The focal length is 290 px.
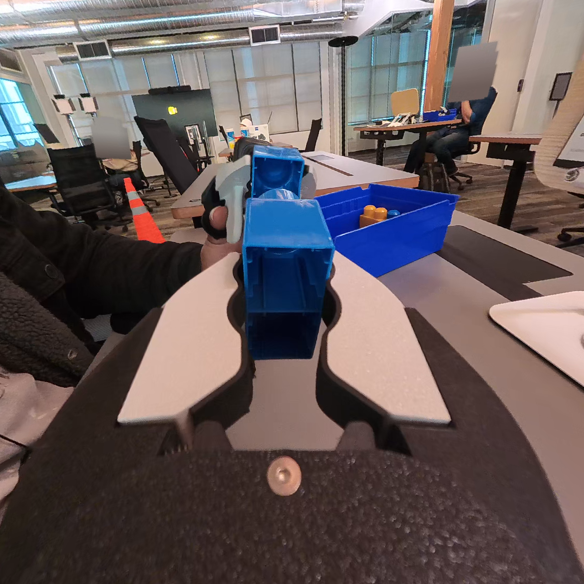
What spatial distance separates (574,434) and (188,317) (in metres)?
0.317

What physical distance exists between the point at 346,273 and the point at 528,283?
458mm

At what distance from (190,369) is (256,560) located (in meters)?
0.041

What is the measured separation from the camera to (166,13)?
3.981 metres

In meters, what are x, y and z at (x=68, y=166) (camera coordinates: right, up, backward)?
(-2.312, 1.306, -2.828)

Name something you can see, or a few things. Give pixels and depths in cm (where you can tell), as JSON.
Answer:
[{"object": "longer blue block", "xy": [286, 284], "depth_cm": 12.5}, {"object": "orange block", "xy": [373, 215]}, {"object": "blue bin", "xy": [397, 232], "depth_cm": 45.0}]

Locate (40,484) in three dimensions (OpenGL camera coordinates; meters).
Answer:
(-0.045, -0.034, -0.053)

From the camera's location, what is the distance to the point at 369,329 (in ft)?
0.283

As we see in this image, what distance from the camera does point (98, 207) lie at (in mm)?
3127

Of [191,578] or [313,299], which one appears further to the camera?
[313,299]

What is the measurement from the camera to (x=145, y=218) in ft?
7.390

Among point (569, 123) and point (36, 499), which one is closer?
point (36, 499)

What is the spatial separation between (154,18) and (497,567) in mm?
6106

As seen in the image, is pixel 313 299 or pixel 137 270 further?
pixel 137 270

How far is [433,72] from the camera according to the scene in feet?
12.128

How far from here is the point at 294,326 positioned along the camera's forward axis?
0.436ft

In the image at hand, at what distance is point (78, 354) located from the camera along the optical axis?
0.336 metres

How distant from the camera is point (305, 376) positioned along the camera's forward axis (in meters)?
0.316
